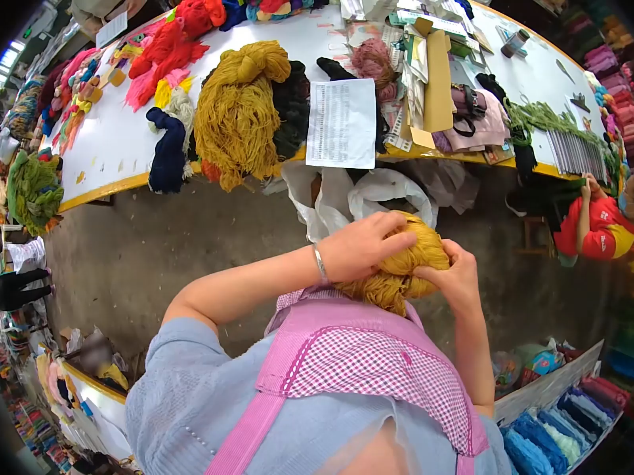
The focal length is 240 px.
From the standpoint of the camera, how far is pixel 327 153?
71.8 centimetres

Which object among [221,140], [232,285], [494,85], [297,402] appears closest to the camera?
[297,402]

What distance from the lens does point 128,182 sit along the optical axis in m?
0.769

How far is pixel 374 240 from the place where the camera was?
0.314 meters

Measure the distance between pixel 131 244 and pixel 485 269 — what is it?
8.473 ft

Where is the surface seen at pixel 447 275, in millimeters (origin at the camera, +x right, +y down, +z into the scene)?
(192, 55, 318)

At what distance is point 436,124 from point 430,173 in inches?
21.41

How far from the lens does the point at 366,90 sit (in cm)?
63.8

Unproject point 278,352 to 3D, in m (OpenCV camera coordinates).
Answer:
(-0.038, 0.111, 0.216)

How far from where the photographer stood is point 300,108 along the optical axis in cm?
63.7

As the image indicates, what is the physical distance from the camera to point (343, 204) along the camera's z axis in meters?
0.974

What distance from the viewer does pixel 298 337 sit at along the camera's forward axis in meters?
0.236

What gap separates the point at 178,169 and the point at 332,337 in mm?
761

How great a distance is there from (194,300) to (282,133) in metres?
0.496

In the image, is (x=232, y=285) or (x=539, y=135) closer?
(x=232, y=285)

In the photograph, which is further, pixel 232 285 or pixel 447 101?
pixel 447 101

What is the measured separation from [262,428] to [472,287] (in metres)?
0.332

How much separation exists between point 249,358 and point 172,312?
0.176 metres

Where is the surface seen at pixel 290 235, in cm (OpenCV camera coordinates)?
(-15.9, -1.4, 143.5)

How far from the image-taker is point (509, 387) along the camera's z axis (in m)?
1.133

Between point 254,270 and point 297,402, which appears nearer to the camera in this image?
point 297,402

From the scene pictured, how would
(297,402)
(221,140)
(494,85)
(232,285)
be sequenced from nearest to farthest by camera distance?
(297,402)
(232,285)
(221,140)
(494,85)

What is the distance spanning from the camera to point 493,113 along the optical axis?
1.991 feet
